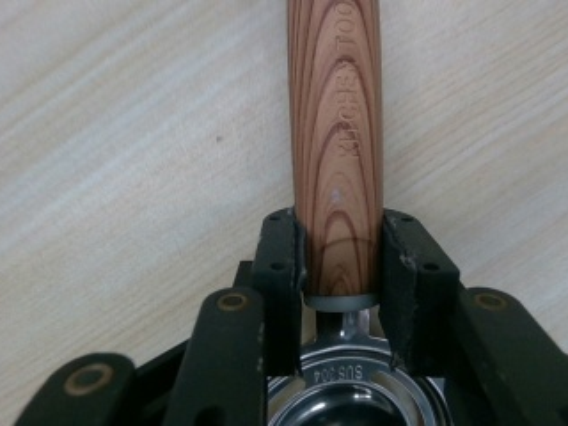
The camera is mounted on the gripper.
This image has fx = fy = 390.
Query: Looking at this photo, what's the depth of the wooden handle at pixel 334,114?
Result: Maybe 8.8 cm.
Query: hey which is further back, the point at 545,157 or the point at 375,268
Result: It's the point at 545,157.
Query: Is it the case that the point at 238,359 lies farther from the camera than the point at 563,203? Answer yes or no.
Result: no
